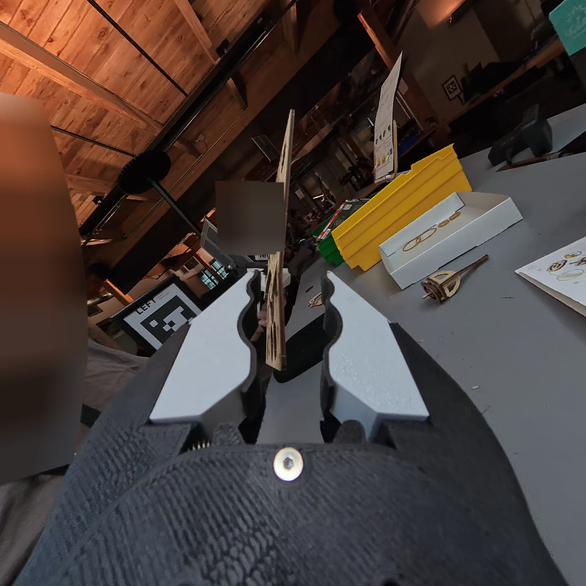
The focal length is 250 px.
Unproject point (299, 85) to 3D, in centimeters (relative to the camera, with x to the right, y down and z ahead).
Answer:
(12.0, -377.9, 448.7)

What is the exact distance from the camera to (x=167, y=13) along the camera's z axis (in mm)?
2564

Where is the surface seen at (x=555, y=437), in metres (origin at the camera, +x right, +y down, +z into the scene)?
(0.143, 0.079, 0.134)

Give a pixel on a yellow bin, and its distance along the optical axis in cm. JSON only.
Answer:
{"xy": [403, 209], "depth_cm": 51.3}

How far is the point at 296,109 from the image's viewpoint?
4.63 meters

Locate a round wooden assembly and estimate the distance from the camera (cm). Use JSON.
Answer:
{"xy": [444, 285], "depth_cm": 28.8}

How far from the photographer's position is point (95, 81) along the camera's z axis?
2616 mm

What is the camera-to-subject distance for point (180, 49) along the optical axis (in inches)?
118.15

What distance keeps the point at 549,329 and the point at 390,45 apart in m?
5.95

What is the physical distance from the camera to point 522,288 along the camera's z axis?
22.7cm

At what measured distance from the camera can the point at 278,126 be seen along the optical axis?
4.74 m

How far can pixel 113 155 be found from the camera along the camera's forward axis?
362.8 centimetres

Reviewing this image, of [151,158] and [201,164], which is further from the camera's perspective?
[201,164]

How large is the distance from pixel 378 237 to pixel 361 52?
5.66m

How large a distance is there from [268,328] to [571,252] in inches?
10.74

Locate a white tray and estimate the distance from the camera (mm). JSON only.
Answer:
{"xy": [450, 250], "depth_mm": 340}

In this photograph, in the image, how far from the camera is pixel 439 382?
2.80 inches

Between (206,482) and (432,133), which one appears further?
(432,133)

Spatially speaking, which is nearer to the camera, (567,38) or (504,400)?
(504,400)
